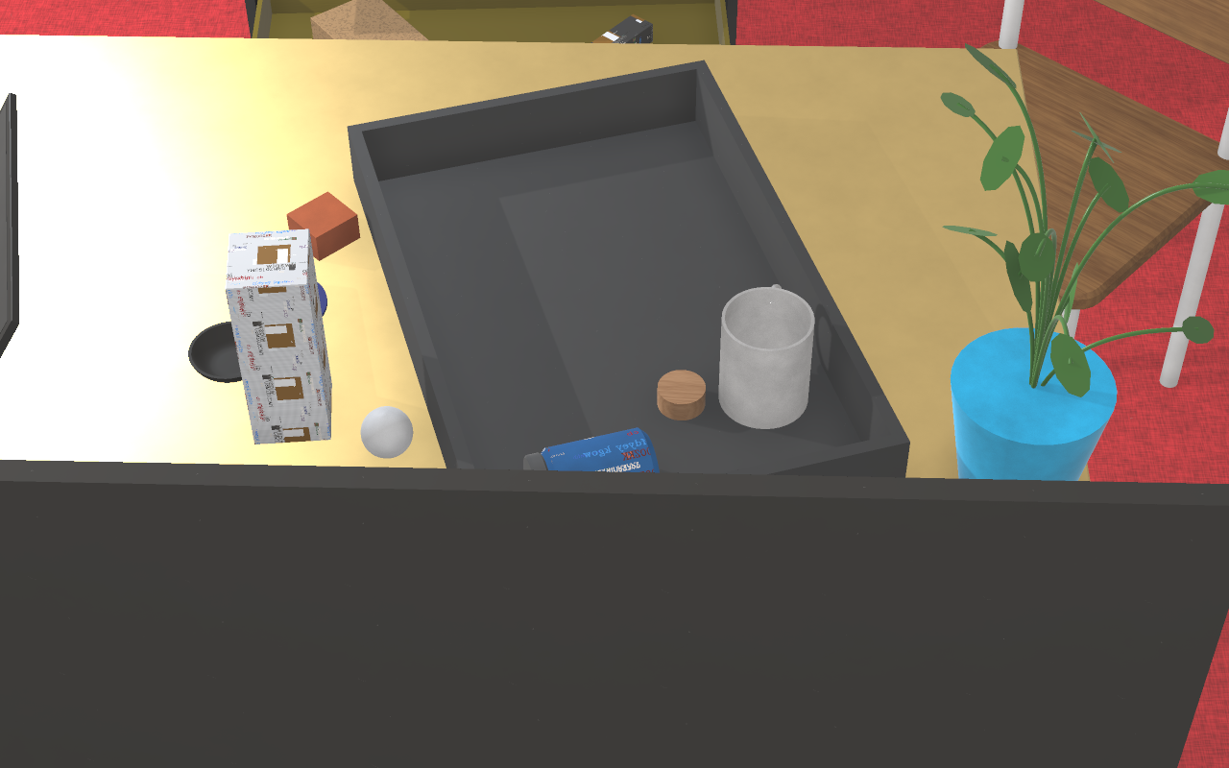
Taking depth into account, the cylinder near (681, 395) and the block near (325, 224) are 44 centimetres apart.
Measured point to point, the spot at (62, 710) and the ball near (386, 432) are 44 centimetres apart.
The block near (325, 224) has a depth from the camera of 218 centimetres.
The z-distance from the camera to the ball near (386, 432) is 196 centimetres.
The camera sees the mug near (765, 373) at a depth of 196 centimetres.
For the spot at (1072, 323) versus the spot at (298, 431), the deeper object is the spot at (1072, 323).
The spot at (1120, 378) and the mug near (765, 373) are 149 centimetres apart.
In this image, the depth of the cylinder near (681, 395) is roughly 201 centimetres.
